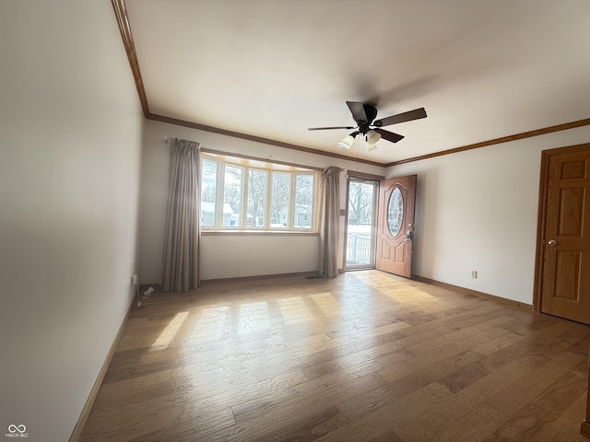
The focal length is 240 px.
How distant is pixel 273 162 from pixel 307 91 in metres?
1.86

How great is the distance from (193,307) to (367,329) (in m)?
2.05

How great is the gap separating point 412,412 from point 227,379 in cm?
121

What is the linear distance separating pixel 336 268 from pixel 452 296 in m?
1.93

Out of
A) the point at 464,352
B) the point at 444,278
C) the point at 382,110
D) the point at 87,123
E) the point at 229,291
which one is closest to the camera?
the point at 87,123

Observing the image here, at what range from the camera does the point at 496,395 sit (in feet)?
5.25

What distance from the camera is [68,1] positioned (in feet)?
3.16

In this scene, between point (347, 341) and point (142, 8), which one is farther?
point (347, 341)

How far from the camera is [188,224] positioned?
3410mm

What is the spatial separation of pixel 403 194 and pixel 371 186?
3.02 feet

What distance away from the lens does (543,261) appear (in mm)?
3148

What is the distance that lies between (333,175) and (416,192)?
5.68 feet

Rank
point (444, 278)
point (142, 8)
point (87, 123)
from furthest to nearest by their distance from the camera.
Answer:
point (444, 278), point (142, 8), point (87, 123)

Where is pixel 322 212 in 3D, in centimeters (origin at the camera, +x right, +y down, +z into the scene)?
(54, -17, 466)

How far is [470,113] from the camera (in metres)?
2.83

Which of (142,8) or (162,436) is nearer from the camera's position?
(162,436)

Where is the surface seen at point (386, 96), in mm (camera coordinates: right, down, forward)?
(987, -1344, 2531)

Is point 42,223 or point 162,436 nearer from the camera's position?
point 42,223

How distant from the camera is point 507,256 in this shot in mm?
3502

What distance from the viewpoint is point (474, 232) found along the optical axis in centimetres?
389

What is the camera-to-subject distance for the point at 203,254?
12.3ft

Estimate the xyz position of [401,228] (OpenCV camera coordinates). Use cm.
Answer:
(219, 16, 485)

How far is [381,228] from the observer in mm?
5320
